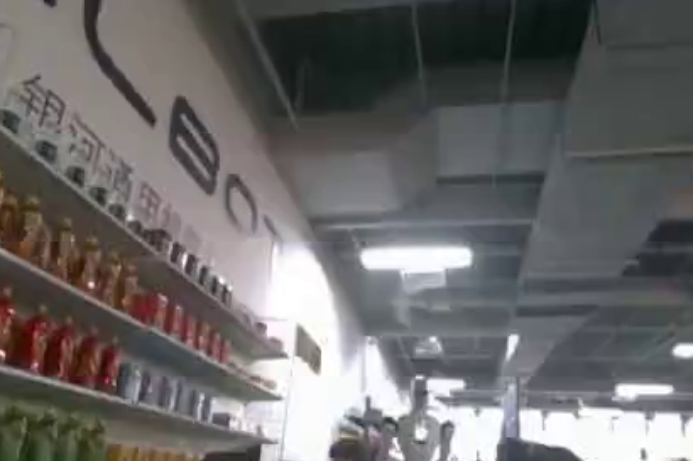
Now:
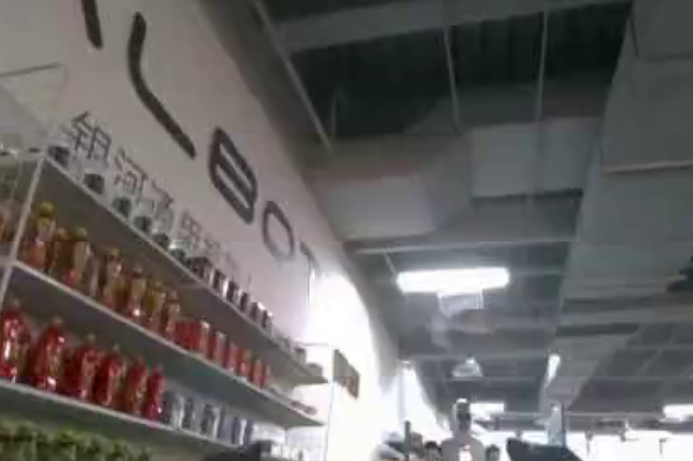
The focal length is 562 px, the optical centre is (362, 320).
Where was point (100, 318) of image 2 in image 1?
[53, 289]
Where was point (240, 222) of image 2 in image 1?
[202, 194]
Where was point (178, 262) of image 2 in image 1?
[135, 234]
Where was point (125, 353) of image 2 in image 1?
[79, 326]
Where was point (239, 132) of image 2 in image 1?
[201, 102]
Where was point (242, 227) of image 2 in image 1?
[203, 199]
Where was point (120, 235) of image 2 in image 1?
[74, 205]
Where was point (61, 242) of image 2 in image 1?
[11, 211]
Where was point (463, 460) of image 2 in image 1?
[419, 435]
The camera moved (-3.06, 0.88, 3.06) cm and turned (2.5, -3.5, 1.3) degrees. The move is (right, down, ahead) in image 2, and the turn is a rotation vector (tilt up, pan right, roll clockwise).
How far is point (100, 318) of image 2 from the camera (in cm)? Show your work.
Match in image 1: (53, 289)
Lens distortion: small
Corrected for the turn = (53, 289) rotated by (-2.5, 3.5, -1.3) degrees = (96, 321)
Parallax in x = 96 - 100 = -4 px, too small to triangulate
Depth ≈ 187.7 cm
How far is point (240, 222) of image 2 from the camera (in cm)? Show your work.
Match in image 1: (202, 194)
Lens distortion: small
Corrected for the turn = (202, 194) rotated by (-2.5, 3.5, -1.3) degrees = (237, 224)
Parallax in x = 237 - 240 = -3 px, too small to triangulate
Depth ≈ 365.2 cm
